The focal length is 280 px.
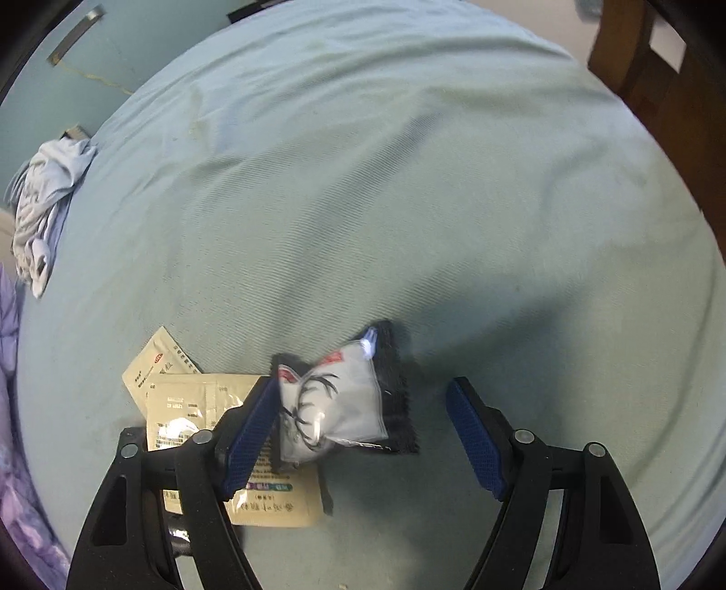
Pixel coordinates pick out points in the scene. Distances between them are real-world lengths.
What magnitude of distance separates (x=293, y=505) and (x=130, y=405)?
0.455 ft

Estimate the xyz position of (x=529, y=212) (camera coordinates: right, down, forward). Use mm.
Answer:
(81, -47, 113)

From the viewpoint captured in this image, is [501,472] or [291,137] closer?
[501,472]

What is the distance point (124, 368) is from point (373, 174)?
0.21 meters

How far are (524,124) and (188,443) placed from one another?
0.742ft

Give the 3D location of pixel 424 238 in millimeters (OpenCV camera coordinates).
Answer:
(28, -32, 121)

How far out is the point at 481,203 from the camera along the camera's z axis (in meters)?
0.12

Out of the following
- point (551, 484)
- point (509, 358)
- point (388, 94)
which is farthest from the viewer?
point (388, 94)

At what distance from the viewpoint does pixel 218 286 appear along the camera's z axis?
14.0 centimetres

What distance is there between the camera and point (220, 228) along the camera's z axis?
0.488ft

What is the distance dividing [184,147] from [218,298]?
0.17m

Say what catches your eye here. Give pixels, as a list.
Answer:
- crumpled grey garment (43,204)

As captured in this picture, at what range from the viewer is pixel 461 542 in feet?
0.29

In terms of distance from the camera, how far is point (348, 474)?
0.348 ft

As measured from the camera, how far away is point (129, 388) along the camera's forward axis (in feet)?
0.43

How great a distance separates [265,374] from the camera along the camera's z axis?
0.403ft

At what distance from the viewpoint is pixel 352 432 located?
0.10 metres

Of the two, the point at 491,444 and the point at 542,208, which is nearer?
the point at 491,444
